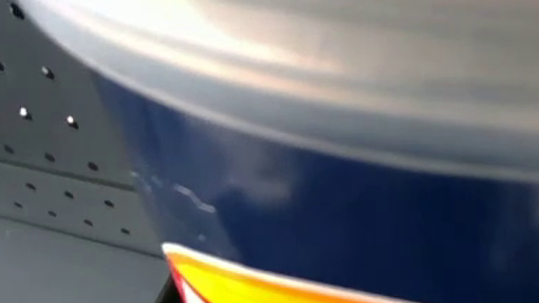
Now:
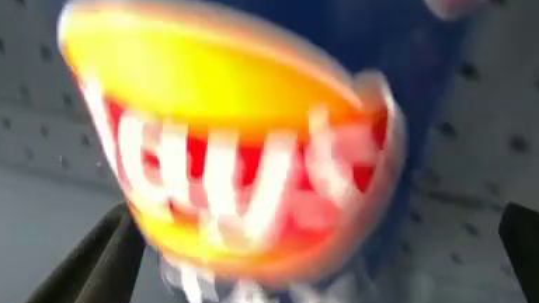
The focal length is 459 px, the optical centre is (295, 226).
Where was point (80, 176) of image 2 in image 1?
[105, 237]
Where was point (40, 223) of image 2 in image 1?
[62, 283]
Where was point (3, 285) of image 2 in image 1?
out of view
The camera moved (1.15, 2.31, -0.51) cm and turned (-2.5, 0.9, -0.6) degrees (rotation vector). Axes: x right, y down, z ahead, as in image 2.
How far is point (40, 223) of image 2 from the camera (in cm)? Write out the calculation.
Match in image 1: (62, 283)
Lens distortion: small
Corrected for the turn = (62, 283) rotated by (2.5, -0.9, 0.6) degrees = (53, 261)
Disparity in y = 261 - 223 = 38 px
Pixels from centre = 261 - 226 = 35 px
Depth = (focal length × move down - pixels from centre × move ahead) / disparity = (459 × 2.31 - 35 × (-0.51)) / 38 = (1060.29 - (-17.85)) / 38 = 1078.14 / 38 = 28.4 cm
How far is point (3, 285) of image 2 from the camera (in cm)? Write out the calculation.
Match in image 1: out of view, so can't triangulate
Depth ≈ 26.0 cm
